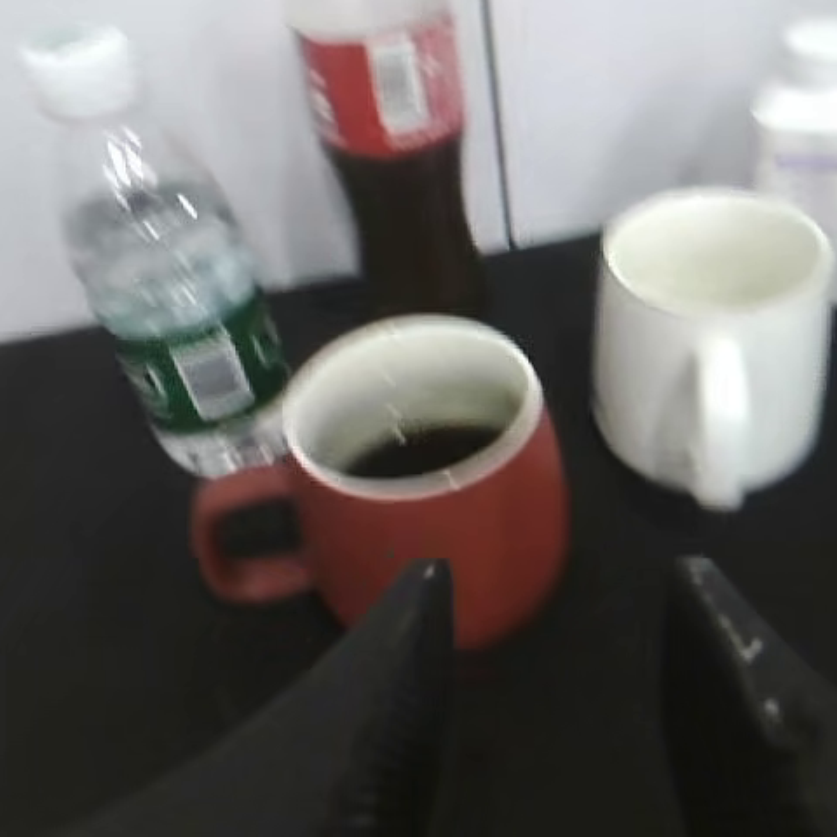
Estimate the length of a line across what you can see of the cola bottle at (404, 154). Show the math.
Real span ≈ 5.2 cm
Endpoints: (331, 164), (461, 148)
Span in the image = √((461 − 331)² + (164 − 148)²) = 131 px
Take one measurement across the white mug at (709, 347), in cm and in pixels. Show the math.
Real span ≈ 8.3 cm
Endpoints: (597, 340), (827, 356)
Span in the image = √((827 − 597)² + (356 − 340)²) = 231 px
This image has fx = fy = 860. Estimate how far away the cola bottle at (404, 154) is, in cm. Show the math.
Depth = focal length × real span / span in the image = 860 × 5.2 / 131 = 34.1 cm
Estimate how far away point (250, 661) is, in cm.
28.7
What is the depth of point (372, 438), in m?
0.296
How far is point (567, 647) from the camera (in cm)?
28.2
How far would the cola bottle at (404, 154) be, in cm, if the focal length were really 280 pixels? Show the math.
Depth = focal length × real span / span in the image = 280 × 5.2 / 131 = 11.1 cm
